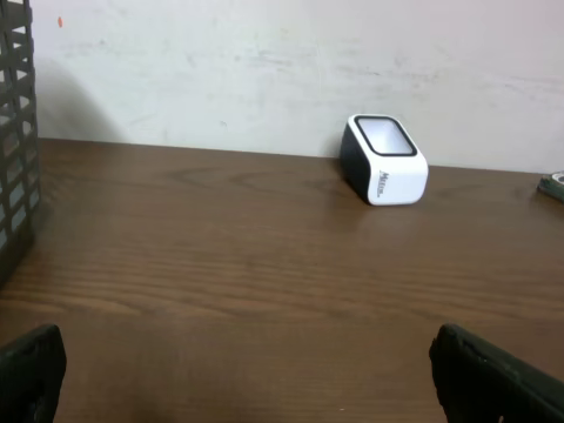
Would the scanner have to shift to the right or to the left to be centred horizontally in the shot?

left

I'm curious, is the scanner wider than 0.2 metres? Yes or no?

no

